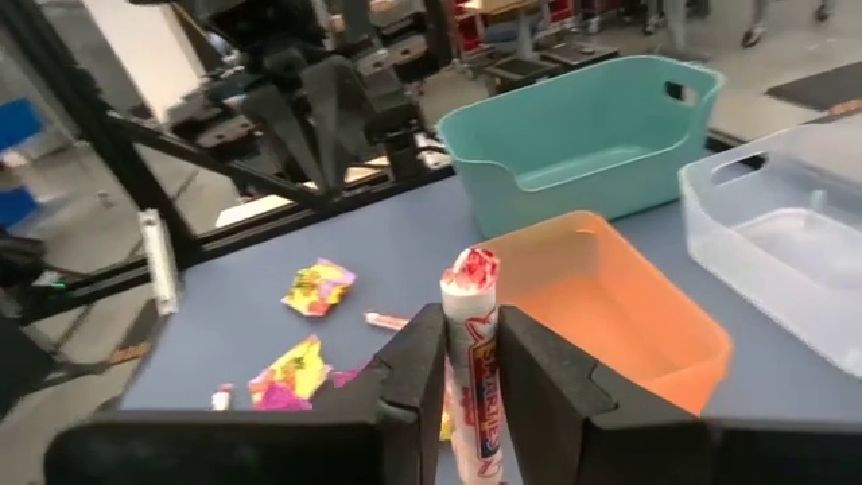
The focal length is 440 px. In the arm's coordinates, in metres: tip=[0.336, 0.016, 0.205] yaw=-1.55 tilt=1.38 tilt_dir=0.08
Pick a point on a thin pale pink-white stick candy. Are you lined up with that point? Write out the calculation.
Thin pale pink-white stick candy: pixel (470, 357)
Spot straight below the gripper: (476, 318)
Gap right in the image ≈ -0.002 m
Gap up in the image ≈ -0.013 m
Image right, in the arm's axes = (cos(yaw), sin(yaw)) = (cos(-1.55), sin(-1.55)) = (0.021, -1.000)
Image up, in the arm's axes = (-sin(yaw), cos(yaw)) = (1.000, 0.021)
Move = gap right * image right + gap up * image up = -0.002 * (0.021, -1.000) + (-0.013) * (1.000, 0.021) = (-0.013, 0.002) m
Target = tip + move = (0.336, 0.016) + (-0.013, 0.002) = (0.323, 0.018) m
Distance to move = sqrt((-0.013)^2 + 0.002^2) = 0.013 m
Lined up (within 0.02 m)? 0.013 < 0.02, so yes
